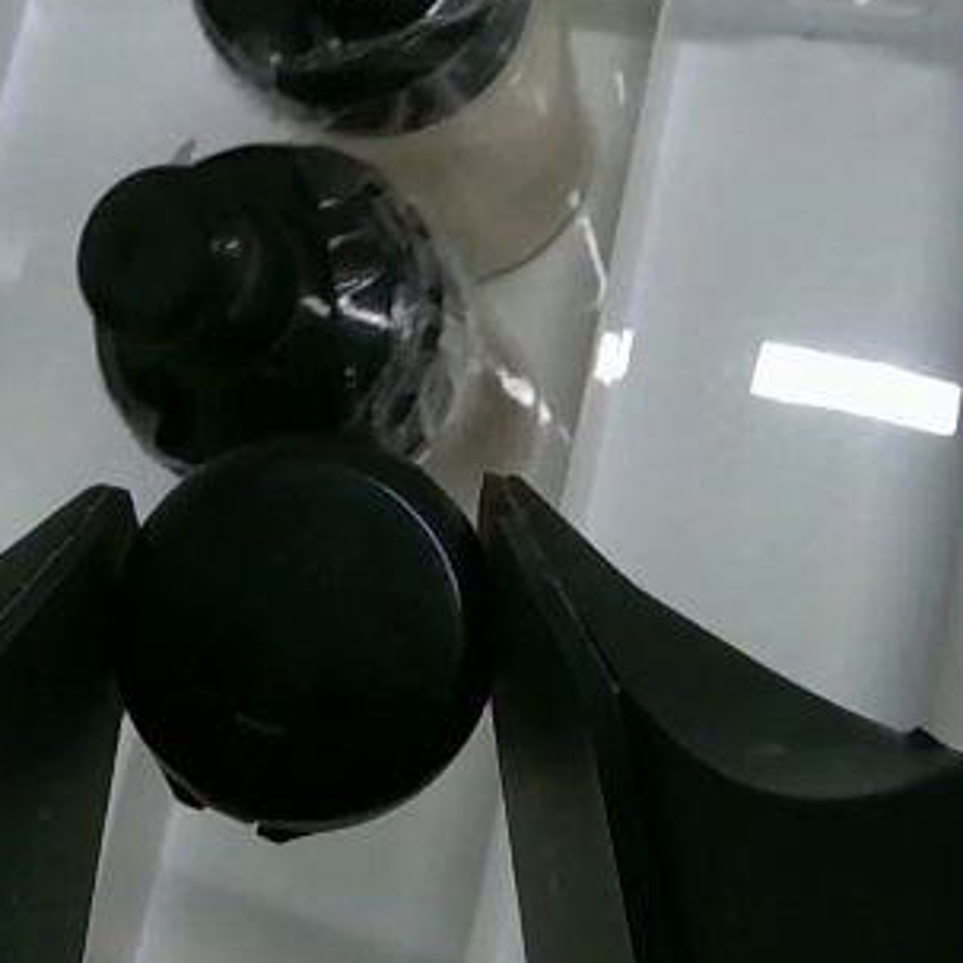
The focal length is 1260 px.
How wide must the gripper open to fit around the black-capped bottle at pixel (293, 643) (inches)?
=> My estimate is 1.5 in.
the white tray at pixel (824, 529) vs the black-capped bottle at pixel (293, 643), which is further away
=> The white tray is deeper.
